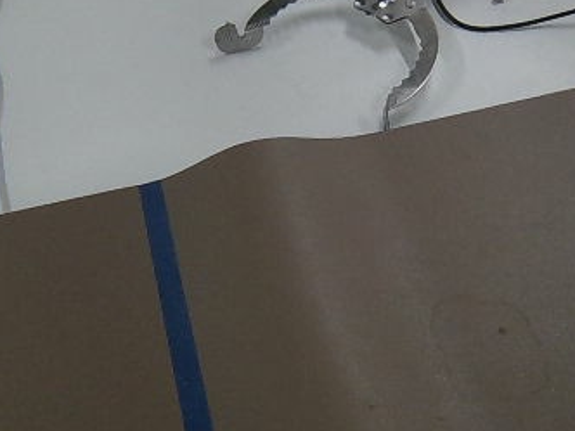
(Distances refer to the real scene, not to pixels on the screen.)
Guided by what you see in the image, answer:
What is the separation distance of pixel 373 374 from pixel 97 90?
0.339 metres

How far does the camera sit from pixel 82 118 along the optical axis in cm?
54.4

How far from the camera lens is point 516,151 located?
0.361 meters

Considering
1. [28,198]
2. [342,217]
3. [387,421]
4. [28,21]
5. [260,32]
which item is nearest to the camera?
[387,421]

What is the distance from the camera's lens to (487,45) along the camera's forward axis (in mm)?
567

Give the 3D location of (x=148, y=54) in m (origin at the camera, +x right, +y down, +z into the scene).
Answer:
(-0.097, -0.112, 0.582)

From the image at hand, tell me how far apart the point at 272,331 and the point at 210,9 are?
36.0 cm

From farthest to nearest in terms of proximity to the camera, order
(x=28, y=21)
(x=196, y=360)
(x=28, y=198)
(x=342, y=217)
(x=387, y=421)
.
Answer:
(x=28, y=21), (x=28, y=198), (x=342, y=217), (x=196, y=360), (x=387, y=421)

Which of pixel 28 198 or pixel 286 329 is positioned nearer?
pixel 286 329

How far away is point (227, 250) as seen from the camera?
33.6cm

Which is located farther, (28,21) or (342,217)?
(28,21)

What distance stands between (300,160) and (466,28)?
0.893 feet

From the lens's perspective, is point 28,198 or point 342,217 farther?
point 28,198

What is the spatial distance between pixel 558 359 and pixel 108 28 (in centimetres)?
42.7

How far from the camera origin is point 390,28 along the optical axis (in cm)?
58.2

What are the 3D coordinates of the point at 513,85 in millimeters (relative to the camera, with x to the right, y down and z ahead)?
(152, -88, 541)

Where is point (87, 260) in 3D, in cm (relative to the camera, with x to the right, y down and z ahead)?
(-8.2, 1.9, 33.9)

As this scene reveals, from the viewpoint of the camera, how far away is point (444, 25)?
0.583 m

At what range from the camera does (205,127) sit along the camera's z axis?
53.2 cm

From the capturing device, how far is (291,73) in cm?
56.0

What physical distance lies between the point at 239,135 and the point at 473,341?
0.265m

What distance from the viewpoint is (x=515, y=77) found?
54.5 cm
